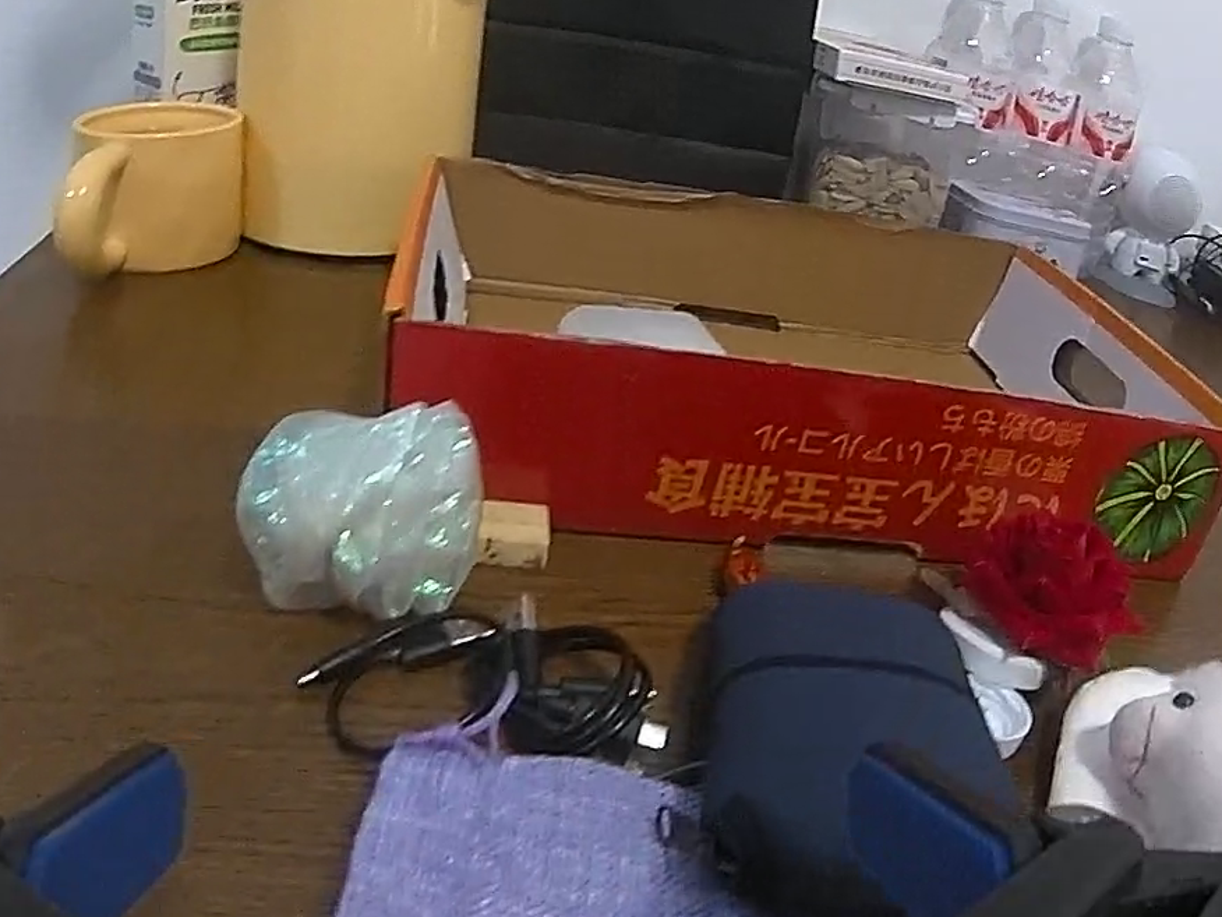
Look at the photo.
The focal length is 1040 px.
If the fingers spread to 2 inches, is the crumpled iridescent plastic bag located at (360, 522) too wide for them? Write 1 for yes and 0 for no. 1
Moving the red cardboard box located at (806, 459) so it sits at the lilac knitted cloth located at (541, 906): farther from the camera, or closer to the camera? closer
Against the red cardboard box located at (806, 459), is the dark navy zip case located at (834, 725) nearer to or farther from the camera? Reply closer or farther. closer
To reach the red cardboard box located at (806, 459), which vertical direction in the picture must the lilac knitted cloth located at (541, 906) travel? up
Moving the crumpled iridescent plastic bag located at (360, 522) horizontally to reach the dark navy zip case located at (834, 725): right or left? right
In the image, does the lilac knitted cloth located at (541, 906) appear up or down from the crumpled iridescent plastic bag located at (360, 522)? down
